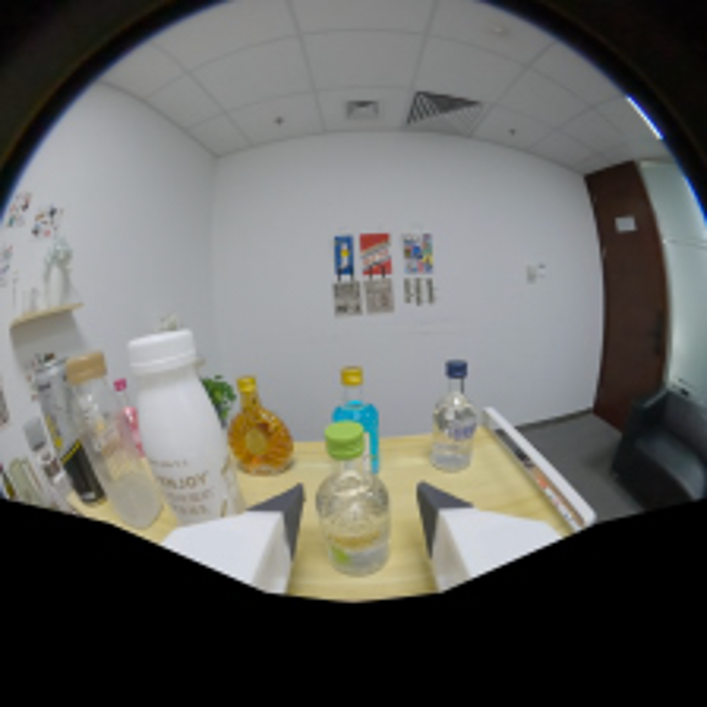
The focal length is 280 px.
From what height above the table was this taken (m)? Approximately 0.157m
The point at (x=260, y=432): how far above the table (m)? Approximately 0.047m
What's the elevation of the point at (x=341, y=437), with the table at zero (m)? Approximately 0.098m
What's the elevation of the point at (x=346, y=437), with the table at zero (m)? Approximately 0.097m
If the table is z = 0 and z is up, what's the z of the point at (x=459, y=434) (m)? Approximately 0.041m
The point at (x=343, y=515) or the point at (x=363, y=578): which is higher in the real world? The point at (x=343, y=515)
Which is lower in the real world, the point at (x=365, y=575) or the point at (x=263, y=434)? The point at (x=365, y=575)
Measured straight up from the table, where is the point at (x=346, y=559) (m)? Approximately 0.023m
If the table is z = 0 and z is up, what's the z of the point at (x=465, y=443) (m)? Approximately 0.032m
